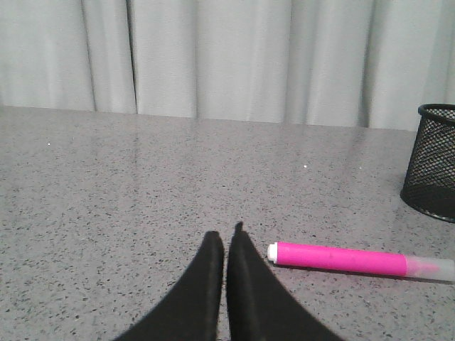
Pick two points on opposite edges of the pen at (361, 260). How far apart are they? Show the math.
Actual size ≈ 1.6 cm
Opposite edges: (360, 272), (362, 250)
Apparent size = √((362 − 360)² + (272 − 250)²) = 22 px
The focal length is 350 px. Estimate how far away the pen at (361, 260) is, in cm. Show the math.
Depth = focal length × actual size / apparent size = 350 × 1.6 / 22 = 25.5 cm
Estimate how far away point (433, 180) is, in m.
0.340
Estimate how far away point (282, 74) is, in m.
0.603
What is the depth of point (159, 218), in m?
0.309
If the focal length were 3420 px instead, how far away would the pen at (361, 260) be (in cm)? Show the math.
Depth = focal length × actual size / apparent size = 3420 × 1.6 / 22 = 248.7 cm
